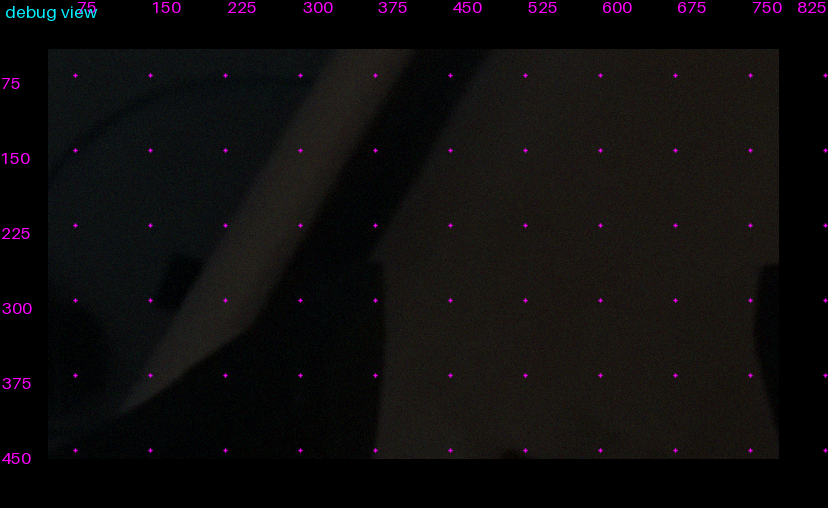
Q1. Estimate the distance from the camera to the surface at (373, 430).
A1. 10.1cm

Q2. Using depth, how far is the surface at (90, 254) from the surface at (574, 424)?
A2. 82.7cm

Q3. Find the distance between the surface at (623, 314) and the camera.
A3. 29.1cm

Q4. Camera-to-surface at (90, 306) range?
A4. 102.1cm

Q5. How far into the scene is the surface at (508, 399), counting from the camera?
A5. 29.0cm

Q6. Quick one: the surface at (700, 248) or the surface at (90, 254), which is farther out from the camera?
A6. The surface at (90, 254)

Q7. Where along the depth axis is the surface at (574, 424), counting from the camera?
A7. 29.3cm

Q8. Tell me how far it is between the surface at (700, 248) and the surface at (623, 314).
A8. 3.4cm

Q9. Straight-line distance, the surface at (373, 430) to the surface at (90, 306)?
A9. 98.4cm

